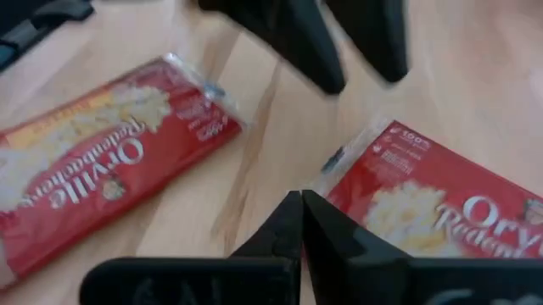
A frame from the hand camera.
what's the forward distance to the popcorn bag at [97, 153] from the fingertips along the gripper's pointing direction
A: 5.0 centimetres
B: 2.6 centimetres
A
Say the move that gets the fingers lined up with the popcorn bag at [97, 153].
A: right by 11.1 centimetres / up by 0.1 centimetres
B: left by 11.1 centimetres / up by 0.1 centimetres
B
